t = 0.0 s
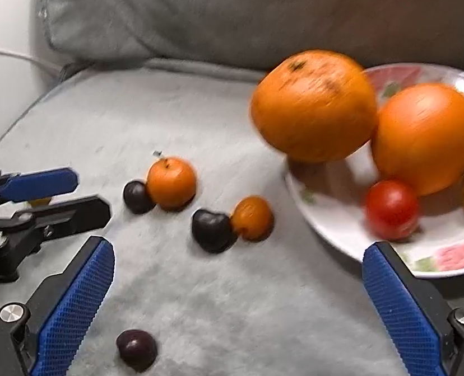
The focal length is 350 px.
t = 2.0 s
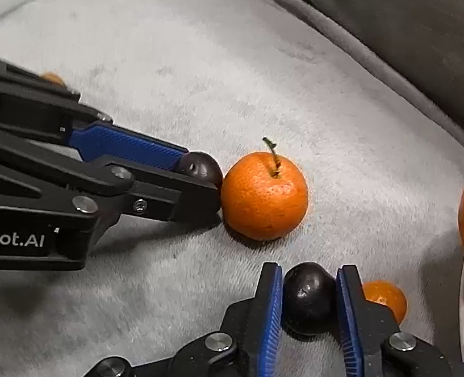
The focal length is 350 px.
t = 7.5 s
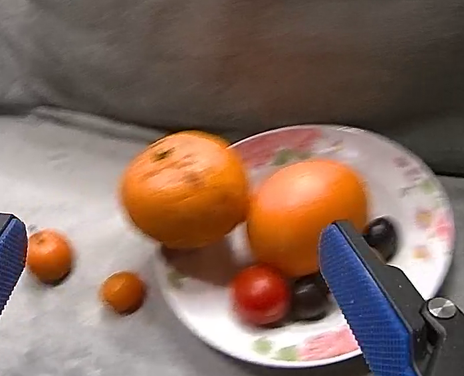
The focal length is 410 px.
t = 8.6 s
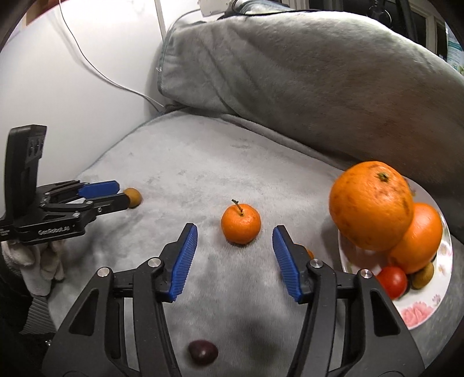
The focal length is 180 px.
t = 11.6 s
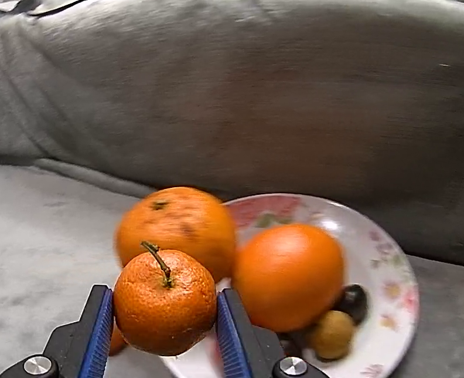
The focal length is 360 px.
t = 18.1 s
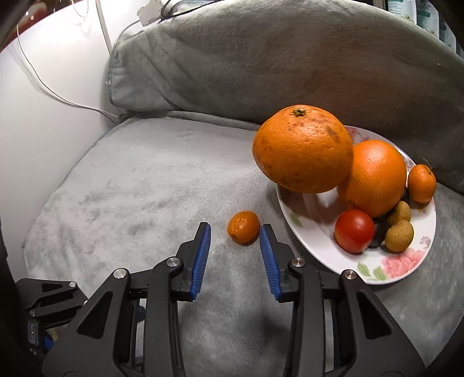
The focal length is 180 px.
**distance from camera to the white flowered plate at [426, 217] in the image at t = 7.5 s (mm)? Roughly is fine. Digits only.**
234

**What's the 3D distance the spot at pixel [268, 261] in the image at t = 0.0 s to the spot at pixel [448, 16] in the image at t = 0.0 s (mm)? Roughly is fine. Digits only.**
211

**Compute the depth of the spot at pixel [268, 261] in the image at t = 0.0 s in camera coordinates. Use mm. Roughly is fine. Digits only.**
205

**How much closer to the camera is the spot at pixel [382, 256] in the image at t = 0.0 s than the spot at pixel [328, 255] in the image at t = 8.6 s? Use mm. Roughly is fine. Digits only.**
40

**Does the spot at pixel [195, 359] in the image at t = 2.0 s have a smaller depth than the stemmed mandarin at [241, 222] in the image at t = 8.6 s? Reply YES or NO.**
YES

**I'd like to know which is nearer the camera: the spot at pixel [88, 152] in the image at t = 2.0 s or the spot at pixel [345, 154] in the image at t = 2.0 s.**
spot at pixel [88, 152] in the image at t = 2.0 s

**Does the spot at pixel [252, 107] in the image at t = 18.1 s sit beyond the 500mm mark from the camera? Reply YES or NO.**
NO

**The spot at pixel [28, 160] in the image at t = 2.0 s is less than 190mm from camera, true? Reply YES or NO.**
YES

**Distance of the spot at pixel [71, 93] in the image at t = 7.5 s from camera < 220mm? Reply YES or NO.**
NO

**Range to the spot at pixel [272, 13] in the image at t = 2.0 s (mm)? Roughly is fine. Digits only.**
274

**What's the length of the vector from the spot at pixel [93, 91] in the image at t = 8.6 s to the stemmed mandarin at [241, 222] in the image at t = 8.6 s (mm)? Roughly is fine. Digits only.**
373

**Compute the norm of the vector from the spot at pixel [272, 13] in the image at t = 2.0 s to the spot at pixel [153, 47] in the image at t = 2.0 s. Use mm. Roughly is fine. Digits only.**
110

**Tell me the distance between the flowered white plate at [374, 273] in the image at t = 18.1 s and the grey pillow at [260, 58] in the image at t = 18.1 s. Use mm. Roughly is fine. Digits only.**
229

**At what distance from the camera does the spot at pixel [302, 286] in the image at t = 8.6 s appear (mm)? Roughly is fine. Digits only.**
64

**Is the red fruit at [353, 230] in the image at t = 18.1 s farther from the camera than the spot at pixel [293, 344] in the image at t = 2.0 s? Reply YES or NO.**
NO

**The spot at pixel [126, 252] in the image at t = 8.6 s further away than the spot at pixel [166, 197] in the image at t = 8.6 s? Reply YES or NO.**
NO

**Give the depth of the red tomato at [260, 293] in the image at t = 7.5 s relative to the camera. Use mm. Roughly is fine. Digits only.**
208

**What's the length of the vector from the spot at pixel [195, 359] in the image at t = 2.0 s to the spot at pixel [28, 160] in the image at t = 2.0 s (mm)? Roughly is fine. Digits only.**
66

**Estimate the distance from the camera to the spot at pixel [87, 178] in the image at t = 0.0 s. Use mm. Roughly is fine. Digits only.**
306

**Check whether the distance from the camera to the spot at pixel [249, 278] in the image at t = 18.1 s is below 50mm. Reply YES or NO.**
NO

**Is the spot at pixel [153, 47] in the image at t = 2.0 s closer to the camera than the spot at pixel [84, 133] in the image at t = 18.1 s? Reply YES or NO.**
YES

